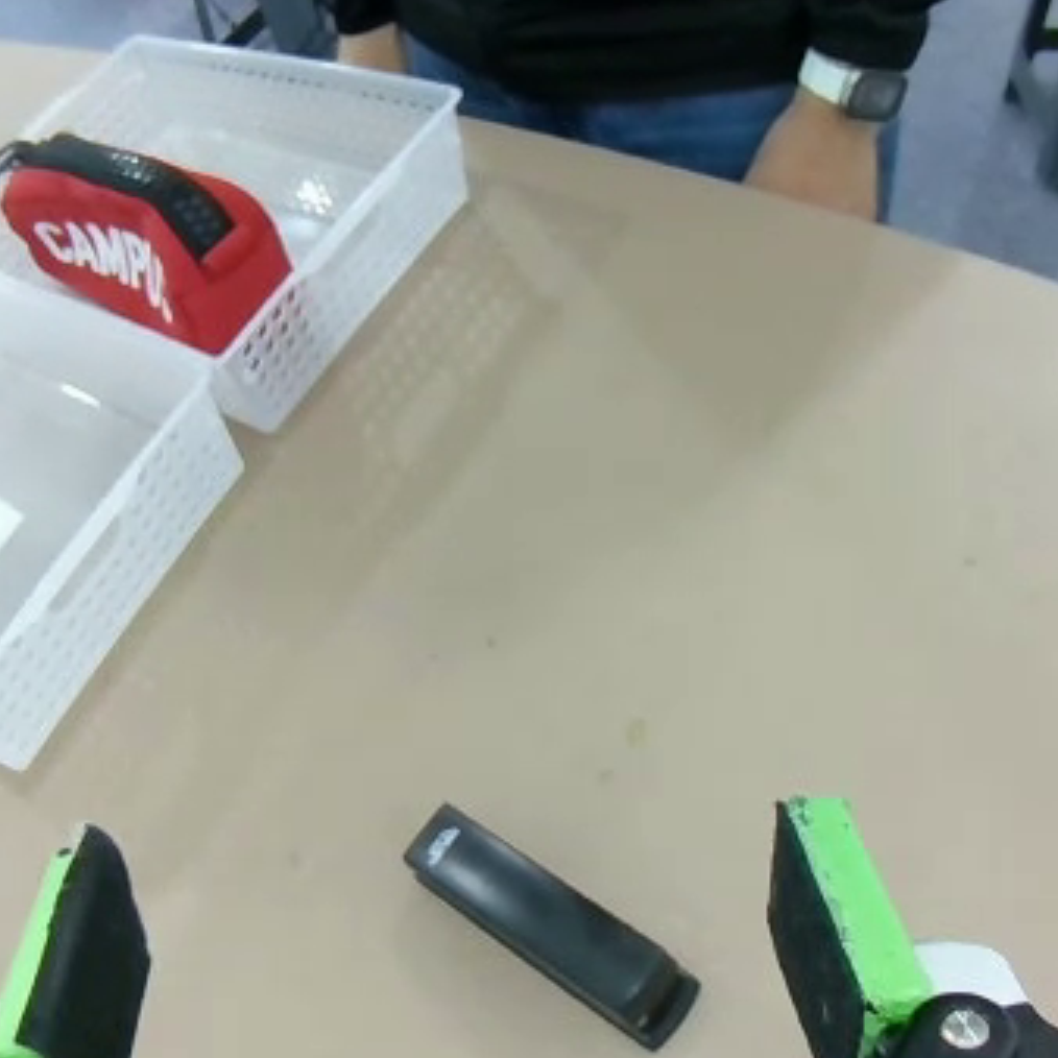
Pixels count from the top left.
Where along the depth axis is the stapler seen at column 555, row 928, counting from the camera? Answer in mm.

about 389 mm

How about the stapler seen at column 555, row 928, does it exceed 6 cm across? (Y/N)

N

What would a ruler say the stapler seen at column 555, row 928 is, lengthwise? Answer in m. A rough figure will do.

about 0.12 m

